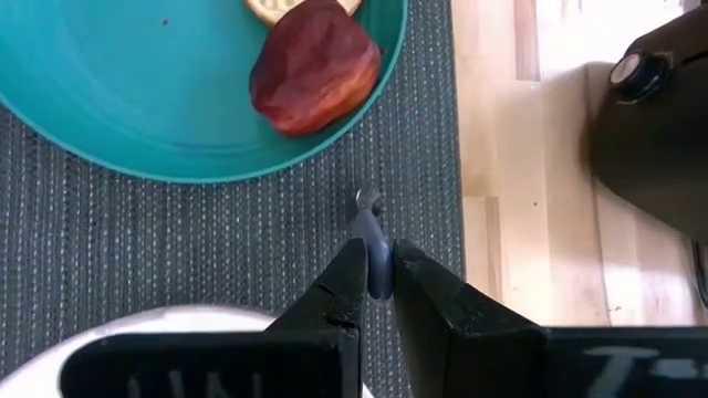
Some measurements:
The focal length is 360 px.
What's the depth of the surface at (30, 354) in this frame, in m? The surface at (30, 354) sits about 0.210 m away.
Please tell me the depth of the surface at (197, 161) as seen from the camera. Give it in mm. About 219 mm.
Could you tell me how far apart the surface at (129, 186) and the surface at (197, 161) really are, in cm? Looks like 5.0 cm.
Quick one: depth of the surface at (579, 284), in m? It's 0.293 m away.
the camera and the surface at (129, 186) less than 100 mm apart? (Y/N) N
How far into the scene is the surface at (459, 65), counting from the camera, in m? Around 0.282 m.
